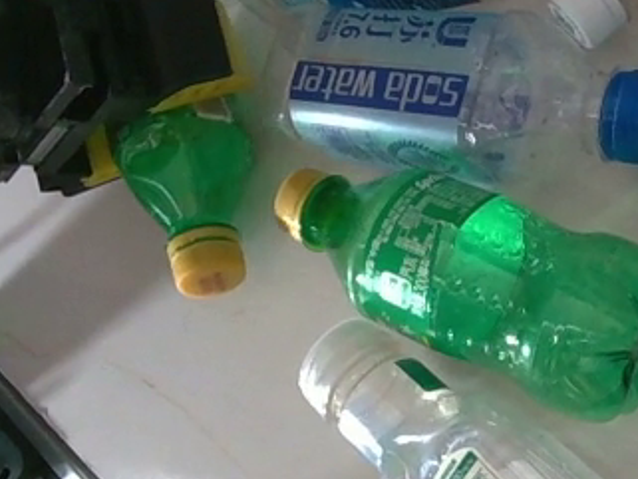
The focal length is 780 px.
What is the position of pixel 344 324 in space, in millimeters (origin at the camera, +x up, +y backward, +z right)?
(-33, -296, 10)

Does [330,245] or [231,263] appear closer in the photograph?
[330,245]

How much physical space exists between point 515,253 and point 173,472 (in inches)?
8.17

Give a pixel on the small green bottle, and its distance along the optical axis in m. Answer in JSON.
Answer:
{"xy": [175, 181], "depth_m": 0.346}

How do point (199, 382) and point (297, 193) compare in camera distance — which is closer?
point (297, 193)

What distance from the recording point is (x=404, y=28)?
0.296m

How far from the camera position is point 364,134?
304 millimetres

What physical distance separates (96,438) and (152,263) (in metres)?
0.092

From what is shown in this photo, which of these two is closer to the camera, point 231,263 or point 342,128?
point 342,128

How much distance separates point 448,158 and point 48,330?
262 mm

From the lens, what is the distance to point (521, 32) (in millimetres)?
273

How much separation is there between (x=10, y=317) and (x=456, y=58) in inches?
12.17

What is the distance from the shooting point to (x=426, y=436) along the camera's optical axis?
0.831ft

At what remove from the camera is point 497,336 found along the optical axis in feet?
0.817

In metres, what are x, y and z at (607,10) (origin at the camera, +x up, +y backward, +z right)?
(0.083, -0.277, 0.104)

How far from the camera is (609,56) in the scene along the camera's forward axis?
0.300 metres

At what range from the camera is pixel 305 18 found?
32.9cm

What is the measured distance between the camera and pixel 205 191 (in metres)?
0.348
